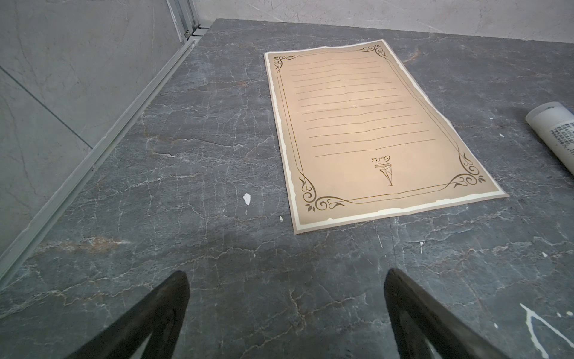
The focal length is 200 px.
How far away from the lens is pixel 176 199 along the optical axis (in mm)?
173

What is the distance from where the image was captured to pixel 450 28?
34.6 centimetres

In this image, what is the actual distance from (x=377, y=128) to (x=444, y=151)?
2.60 inches

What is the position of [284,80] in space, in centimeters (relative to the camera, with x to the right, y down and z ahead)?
(-0.3, -11.0, 26.4)

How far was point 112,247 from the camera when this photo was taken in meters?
0.15

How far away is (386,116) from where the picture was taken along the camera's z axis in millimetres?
225

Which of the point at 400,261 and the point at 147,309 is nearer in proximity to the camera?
the point at 147,309

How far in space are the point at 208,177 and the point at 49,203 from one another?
0.628ft

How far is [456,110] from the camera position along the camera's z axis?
0.759 feet

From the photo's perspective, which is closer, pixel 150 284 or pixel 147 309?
pixel 147 309

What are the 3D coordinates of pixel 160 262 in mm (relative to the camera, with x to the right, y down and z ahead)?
(-92, 63, 146)

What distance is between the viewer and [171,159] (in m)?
0.20

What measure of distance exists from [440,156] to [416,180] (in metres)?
0.04

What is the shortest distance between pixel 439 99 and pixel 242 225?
264 mm

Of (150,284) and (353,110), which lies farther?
(353,110)

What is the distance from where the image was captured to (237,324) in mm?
126

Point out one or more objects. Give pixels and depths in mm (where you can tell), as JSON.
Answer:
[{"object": "white tube", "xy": [556, 133]}, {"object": "letter", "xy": [366, 130], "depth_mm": 216}]

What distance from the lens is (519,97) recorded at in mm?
242
